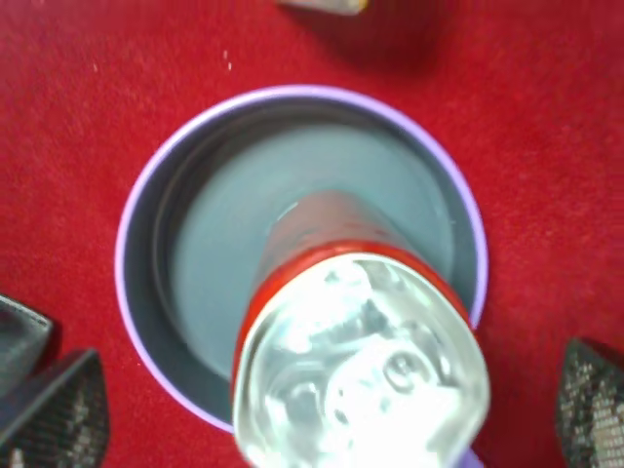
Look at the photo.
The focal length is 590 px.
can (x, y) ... (361, 361)
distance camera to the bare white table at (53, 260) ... Bare white table not visible.
